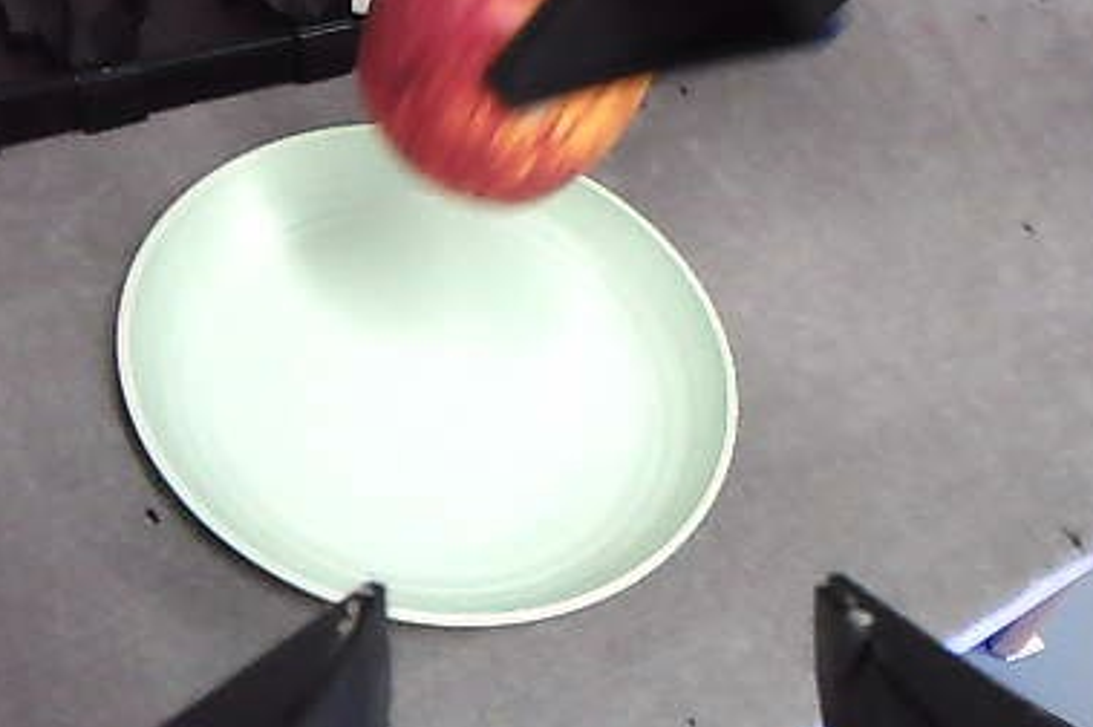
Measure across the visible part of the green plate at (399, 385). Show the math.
Actual size ~ 19.6 cm
Edge pixels: (122, 310), (727, 455)
Size in pixels = sqrt((727 - 122)**2 + (455 - 310)**2) = 622 px
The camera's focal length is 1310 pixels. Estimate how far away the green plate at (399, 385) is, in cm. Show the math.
Depth = focal length * actual size / size in pixels = 1310 * 19.6 / 622 = 41.3 cm
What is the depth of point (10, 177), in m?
0.447
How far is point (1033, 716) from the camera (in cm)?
10.0
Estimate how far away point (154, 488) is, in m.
0.393
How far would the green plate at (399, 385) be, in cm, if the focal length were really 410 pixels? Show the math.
Depth = focal length * actual size / size in pixels = 410 * 19.6 / 622 = 12.9 cm
